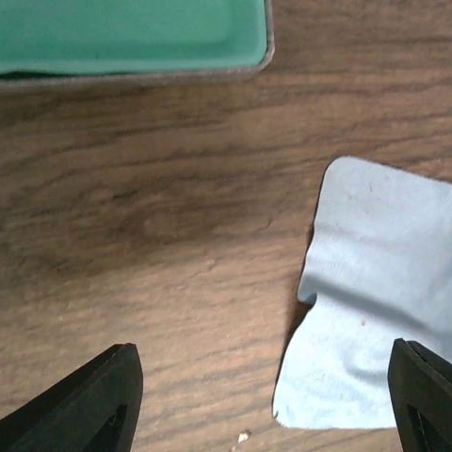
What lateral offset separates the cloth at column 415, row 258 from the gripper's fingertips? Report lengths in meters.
Just about 0.068 m right.
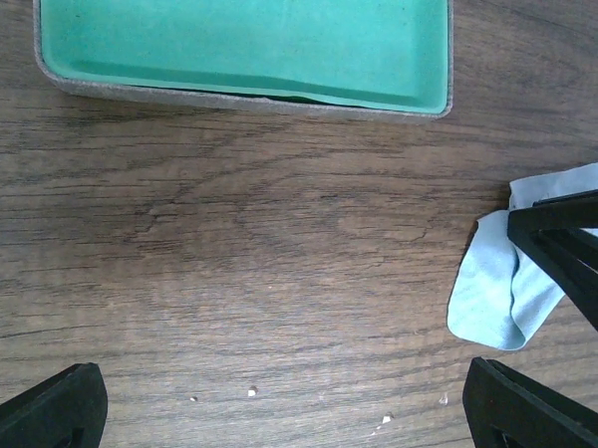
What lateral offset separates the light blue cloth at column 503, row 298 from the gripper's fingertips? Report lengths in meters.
Just about 0.116 m right.
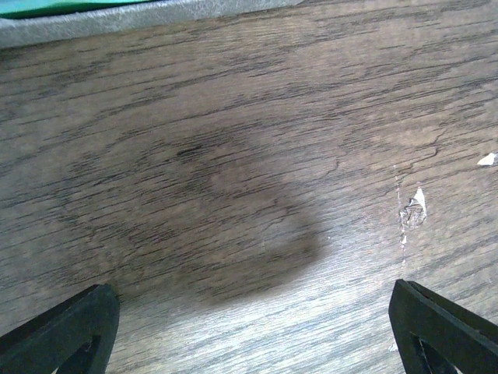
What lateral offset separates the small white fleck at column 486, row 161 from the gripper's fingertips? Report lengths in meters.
Just about 0.100 m right.
